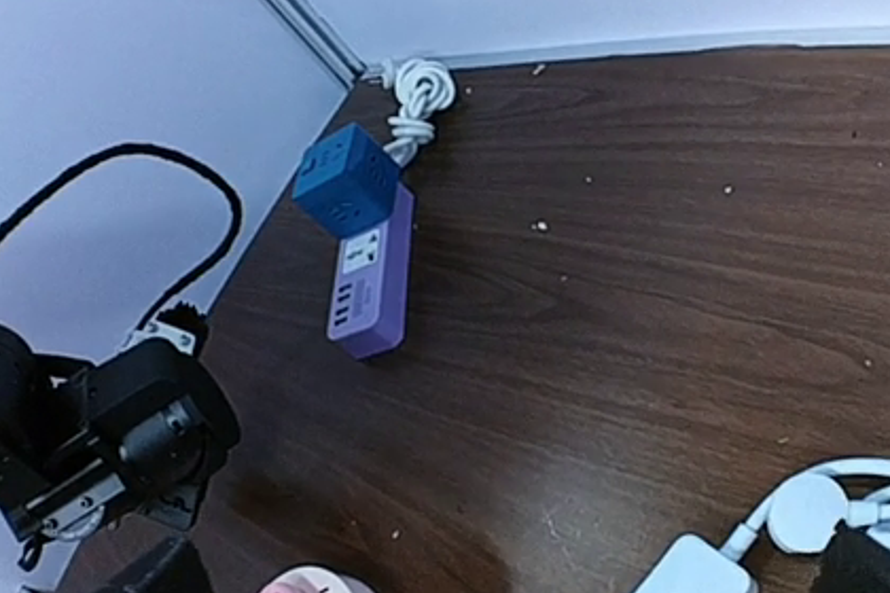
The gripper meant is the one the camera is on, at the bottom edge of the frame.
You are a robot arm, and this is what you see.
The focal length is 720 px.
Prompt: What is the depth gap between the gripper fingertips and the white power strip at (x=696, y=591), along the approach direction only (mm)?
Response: 127 millimetres

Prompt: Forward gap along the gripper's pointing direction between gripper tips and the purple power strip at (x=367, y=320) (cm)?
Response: 37.0 centimetres

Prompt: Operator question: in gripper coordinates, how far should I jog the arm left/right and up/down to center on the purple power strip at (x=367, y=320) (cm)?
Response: 10.0 centimetres to the left and 19.3 centimetres down

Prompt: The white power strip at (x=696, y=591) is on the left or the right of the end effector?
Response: right

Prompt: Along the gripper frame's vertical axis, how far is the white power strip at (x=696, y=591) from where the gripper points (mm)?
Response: 185 millimetres down

